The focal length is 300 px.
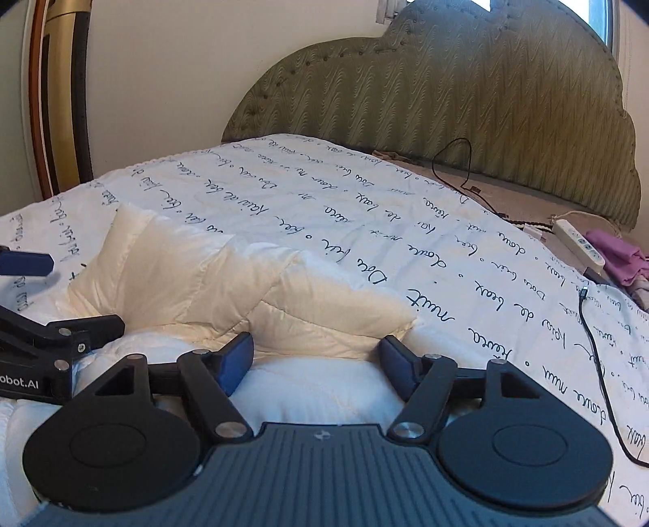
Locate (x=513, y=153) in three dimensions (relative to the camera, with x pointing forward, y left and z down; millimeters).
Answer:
(801, -644, -394)

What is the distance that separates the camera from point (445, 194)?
1.416 ft

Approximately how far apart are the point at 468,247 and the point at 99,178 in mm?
521

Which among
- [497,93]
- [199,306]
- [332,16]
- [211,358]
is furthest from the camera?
[497,93]

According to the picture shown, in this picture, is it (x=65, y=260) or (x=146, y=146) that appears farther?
(x=146, y=146)

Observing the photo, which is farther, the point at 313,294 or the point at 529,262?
the point at 529,262

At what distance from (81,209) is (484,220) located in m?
0.54

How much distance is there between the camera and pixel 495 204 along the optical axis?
665 mm

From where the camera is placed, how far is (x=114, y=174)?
35.6cm

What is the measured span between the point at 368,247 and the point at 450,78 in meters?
0.71

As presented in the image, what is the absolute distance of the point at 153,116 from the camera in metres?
0.70

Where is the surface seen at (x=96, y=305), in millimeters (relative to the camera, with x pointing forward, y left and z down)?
(142, 134, 21)

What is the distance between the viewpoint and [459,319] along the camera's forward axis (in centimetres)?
23.4

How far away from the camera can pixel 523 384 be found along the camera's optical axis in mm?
69

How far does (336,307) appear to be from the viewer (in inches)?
5.22

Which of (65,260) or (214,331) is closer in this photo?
(214,331)

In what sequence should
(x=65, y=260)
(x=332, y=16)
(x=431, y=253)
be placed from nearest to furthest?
(x=65, y=260)
(x=431, y=253)
(x=332, y=16)

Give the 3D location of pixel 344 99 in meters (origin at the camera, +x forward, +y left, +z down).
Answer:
(0.702, -0.061, -0.452)

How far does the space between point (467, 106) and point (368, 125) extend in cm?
31.7

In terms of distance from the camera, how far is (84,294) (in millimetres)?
143

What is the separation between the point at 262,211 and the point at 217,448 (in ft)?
1.00

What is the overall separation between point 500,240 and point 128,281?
15.93 inches

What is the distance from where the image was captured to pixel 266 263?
133mm
